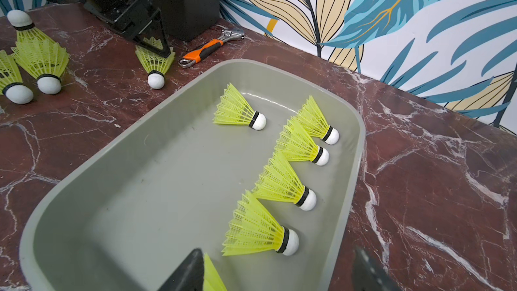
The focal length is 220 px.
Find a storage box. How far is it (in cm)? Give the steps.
Position in the image: (105, 157)
Opposite edges: (45, 195), (352, 195)
Apparent size = 352 − 45 = 307 px
True size ≈ 29.9 cm
Distance = focal length × true size / apparent size = 220 × 29.9 / 307 = 21.4 cm
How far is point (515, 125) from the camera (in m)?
0.49
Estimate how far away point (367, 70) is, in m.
0.56
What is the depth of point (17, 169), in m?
0.27
